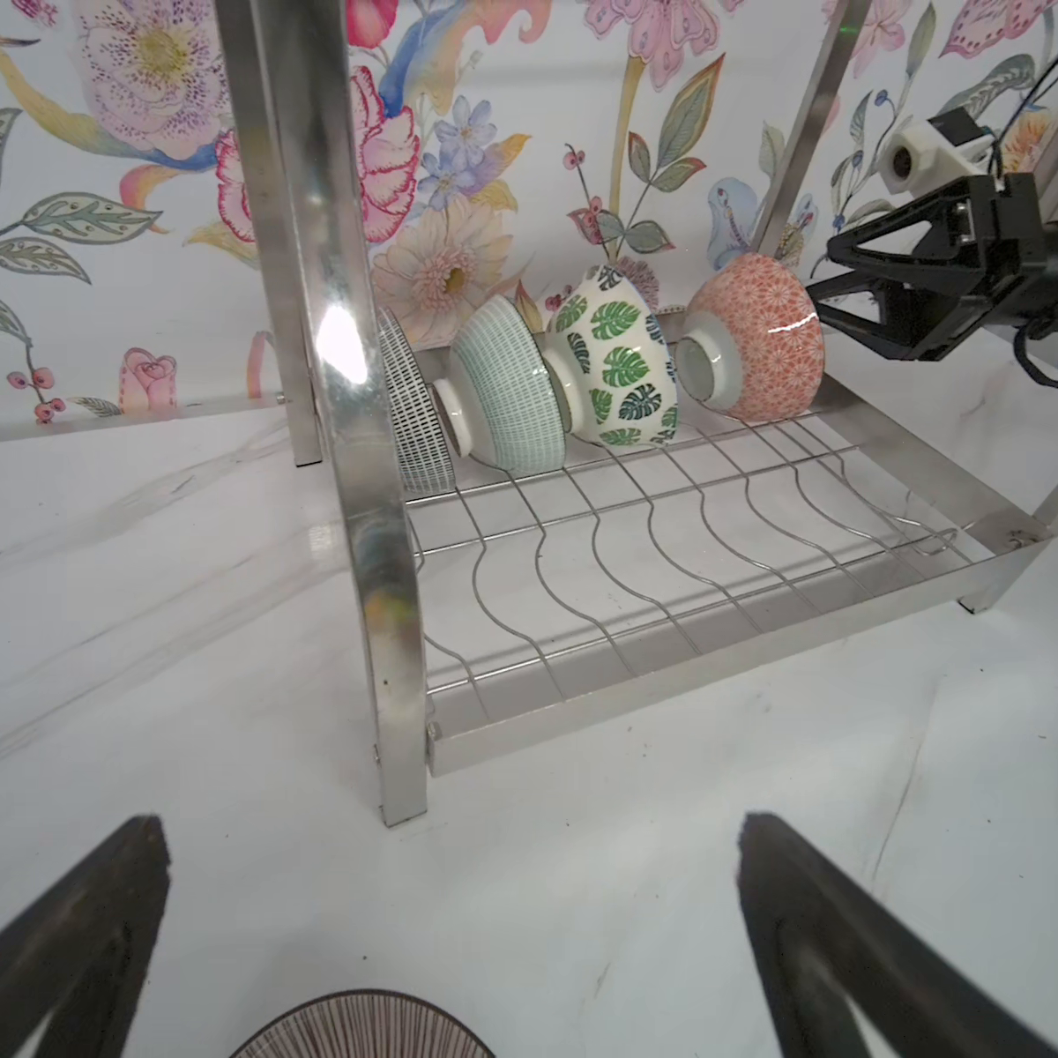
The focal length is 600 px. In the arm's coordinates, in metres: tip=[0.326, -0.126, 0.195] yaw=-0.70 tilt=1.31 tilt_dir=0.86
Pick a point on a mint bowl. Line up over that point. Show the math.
Mint bowl: pixel (509, 393)
Where the gripper would land: (438, 1032)
Offset right in the image ≈ 0.039 m
Offset up in the image ≈ 0.261 m
Image right, in the arm's axes = (cos(yaw), sin(yaw)) = (cos(-0.70), sin(-0.70)) = (0.765, -0.644)
Image up, in the arm's axes = (-sin(yaw), cos(yaw)) = (0.644, 0.765)
Move = offset right · image right + offset up · image up = 0.039 · (0.765, -0.644) + 0.261 · (0.644, 0.765) = (0.198, 0.175) m
New position = tip + move = (0.326, -0.126) + (0.198, 0.175) = (0.524, 0.049) m
Distance to move = √(0.198² + 0.175²) = 0.264 m
Lined up before moving (within 0.02 m)? 0.264 ≥ 0.02, so no
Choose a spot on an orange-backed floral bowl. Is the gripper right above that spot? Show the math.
Orange-backed floral bowl: pixel (756, 338)
Where the gripper would land: (438, 1032)
Offset right in the image ≈ 0.207 m
Offset up in the image ≈ 0.325 m
Image right, in the arm's axes = (cos(yaw), sin(yaw)) = (cos(-0.70), sin(-0.70)) = (0.765, -0.644)
Image up, in the arm's axes = (-sin(yaw), cos(yaw)) = (0.644, 0.765)
Move = offset right · image right + offset up · image up = 0.207 · (0.765, -0.644) + 0.325 · (0.644, 0.765) = (0.368, 0.115) m
New position = tip + move = (0.326, -0.126) + (0.368, 0.115) = (0.694, -0.011) m
Distance to move = √(0.368² + 0.115²) = 0.386 m
Lined up (within 0.02 m)? 0.386 ≥ 0.02, so no
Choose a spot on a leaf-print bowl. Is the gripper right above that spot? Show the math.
Leaf-print bowl: pixel (614, 367)
Where the gripper would land: (438, 1032)
Offset right in the image ≈ 0.104 m
Offset up in the image ≈ 0.285 m
Image right, in the arm's axes = (cos(yaw), sin(yaw)) = (cos(-0.70), sin(-0.70)) = (0.765, -0.644)
Image up, in the arm's axes = (-sin(yaw), cos(yaw)) = (0.644, 0.765)
Move = offset right · image right + offset up · image up = 0.104 · (0.765, -0.644) + 0.285 · (0.644, 0.765) = (0.263, 0.151) m
New position = tip + move = (0.326, -0.126) + (0.263, 0.151) = (0.589, 0.025) m
Distance to move = √(0.263² + 0.151²) = 0.303 m
Lined up (within 0.02 m)? 0.303 ≥ 0.02, so no
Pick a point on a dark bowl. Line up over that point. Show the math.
Dark bowl: pixel (416, 413)
Where the gripper would land: (438, 1032)
Offset right in the image ≈ -0.014 m
Offset up in the image ≈ 0.234 m
Image right, in the arm's axes = (cos(yaw), sin(yaw)) = (cos(-0.70), sin(-0.70)) = (0.765, -0.644)
Image up, in the arm's axes = (-sin(yaw), cos(yaw)) = (0.644, 0.765)
Move = offset right · image right + offset up · image up = -0.014 · (0.765, -0.644) + 0.234 · (0.644, 0.765) = (0.140, 0.188) m
New position = tip + move = (0.326, -0.126) + (0.140, 0.188) = (0.466, 0.062) m
Distance to move = √(0.140² + 0.188²) = 0.234 m
Lined up before moving (within 0.02 m)? 0.234 ≥ 0.02, so no
